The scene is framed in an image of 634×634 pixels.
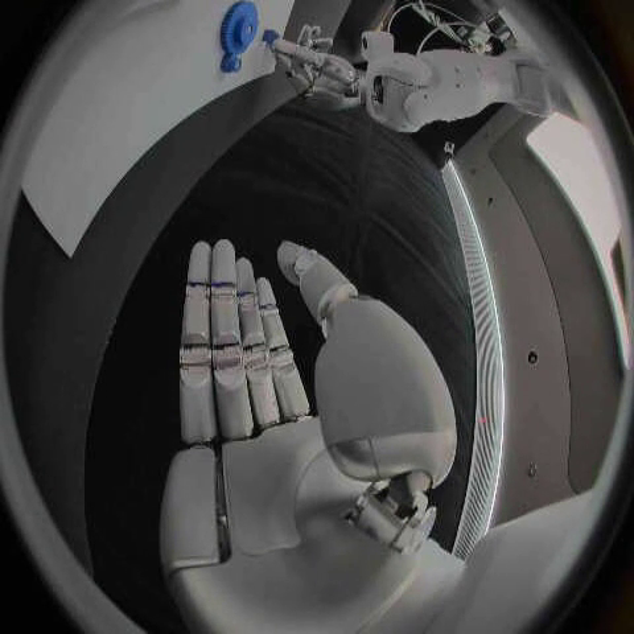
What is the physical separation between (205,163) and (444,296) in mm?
1519

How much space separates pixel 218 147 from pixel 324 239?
64.4 cm

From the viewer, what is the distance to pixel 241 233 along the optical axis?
2.217ft

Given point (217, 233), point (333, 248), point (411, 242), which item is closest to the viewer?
point (217, 233)

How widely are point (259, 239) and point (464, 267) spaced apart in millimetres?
1956

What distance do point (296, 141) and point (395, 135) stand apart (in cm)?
137.5

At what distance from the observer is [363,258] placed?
0.89m

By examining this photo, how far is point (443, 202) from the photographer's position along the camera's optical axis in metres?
1.53

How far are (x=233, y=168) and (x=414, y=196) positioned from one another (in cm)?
140.2

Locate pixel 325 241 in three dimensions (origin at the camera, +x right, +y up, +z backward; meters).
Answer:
(0.066, 0.294, -0.822)

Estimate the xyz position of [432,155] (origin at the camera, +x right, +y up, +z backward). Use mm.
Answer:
(1713, 1851, -1780)

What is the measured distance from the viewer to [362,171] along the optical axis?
1049 mm

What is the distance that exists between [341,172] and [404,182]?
0.70 m

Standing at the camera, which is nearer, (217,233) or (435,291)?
(217,233)

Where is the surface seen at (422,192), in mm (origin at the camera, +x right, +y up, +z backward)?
(1046, 957, -1345)

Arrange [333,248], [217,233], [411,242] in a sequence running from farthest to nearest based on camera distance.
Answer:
1. [411,242]
2. [333,248]
3. [217,233]

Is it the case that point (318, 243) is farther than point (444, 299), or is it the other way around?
point (444, 299)

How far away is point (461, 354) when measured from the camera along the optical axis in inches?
43.42

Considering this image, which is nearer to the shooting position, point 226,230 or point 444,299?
point 226,230

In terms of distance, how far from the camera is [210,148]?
0.660ft

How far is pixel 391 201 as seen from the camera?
109.8 cm

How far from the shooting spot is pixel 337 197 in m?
0.91

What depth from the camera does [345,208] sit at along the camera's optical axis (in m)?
0.92
